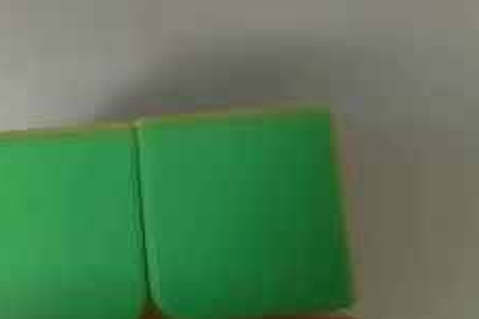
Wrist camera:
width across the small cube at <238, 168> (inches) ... 0.9
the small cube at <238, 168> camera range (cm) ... 8.4
